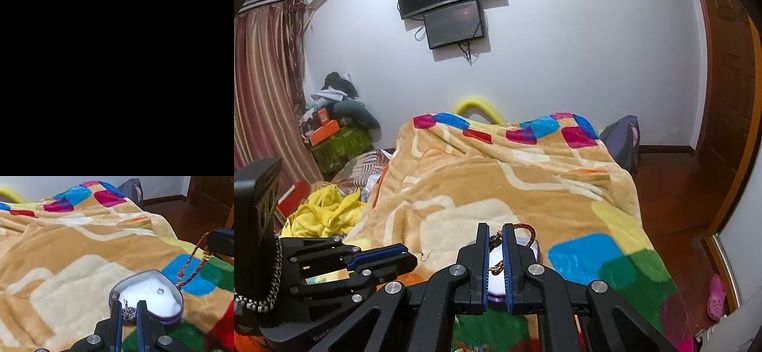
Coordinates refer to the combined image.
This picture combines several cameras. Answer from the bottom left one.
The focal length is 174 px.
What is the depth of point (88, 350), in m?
0.07
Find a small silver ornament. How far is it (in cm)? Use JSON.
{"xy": [129, 314], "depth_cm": 21.1}
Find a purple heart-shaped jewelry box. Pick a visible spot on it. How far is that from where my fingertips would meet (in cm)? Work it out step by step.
Where the fingertips would meet: at (129, 308), depth ≈ 13.1 cm
Purple heart-shaped jewelry box: at (152, 291), depth ≈ 25.6 cm
Forward = object depth − fingertip depth = 25.6 − 13.1 = 12.5 cm
Right of the fingertips ≈ 3.4 cm
Down from the fingertips ≈ 0.8 cm
Distance = √(forward² + right² + down²) = √(12.5² + 3.4² + 0.8²) = 13.0 cm
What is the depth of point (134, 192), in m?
1.39
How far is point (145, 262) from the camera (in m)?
0.33
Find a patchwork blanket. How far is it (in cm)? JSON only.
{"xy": [62, 261], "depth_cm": 30.0}
